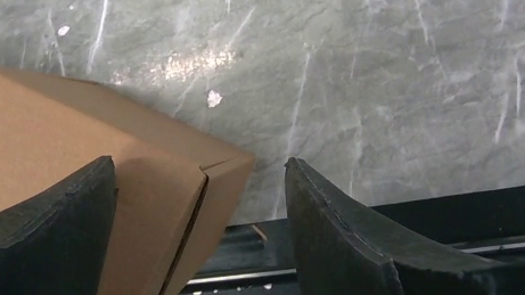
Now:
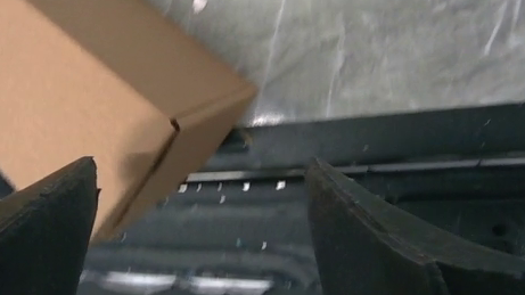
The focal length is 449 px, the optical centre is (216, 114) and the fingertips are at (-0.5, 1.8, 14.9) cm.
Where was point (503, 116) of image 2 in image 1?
[516, 199]
